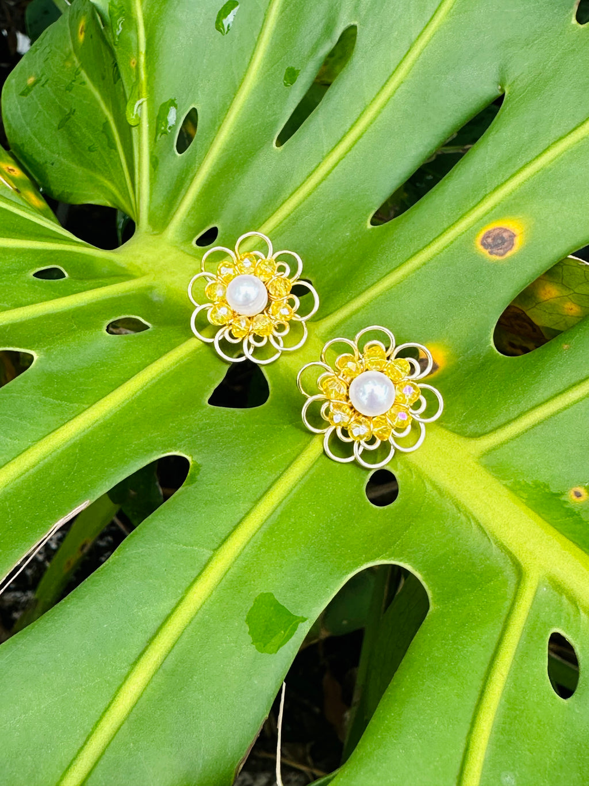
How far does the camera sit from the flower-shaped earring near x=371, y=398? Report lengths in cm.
21.9 cm.
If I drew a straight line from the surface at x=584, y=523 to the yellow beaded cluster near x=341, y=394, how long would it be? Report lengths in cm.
5.7 cm.
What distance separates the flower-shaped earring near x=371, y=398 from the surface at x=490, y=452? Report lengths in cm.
2.8 cm.
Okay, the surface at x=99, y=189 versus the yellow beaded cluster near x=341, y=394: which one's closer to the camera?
The yellow beaded cluster near x=341, y=394.
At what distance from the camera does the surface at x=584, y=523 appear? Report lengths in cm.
20.8 cm.
